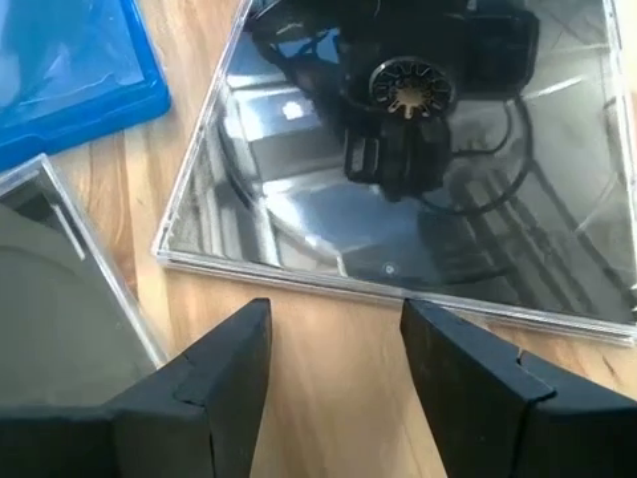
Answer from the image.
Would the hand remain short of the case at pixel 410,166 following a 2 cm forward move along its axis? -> yes
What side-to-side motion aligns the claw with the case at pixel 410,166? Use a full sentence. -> The lateral move that lines the hand up with the case at pixel 410,166 is 2.6 cm right.
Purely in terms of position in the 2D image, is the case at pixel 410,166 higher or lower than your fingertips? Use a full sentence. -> The case at pixel 410,166 is higher in the 2D image.
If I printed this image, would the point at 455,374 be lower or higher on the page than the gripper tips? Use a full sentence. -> The point at 455,374 is lower in the image.
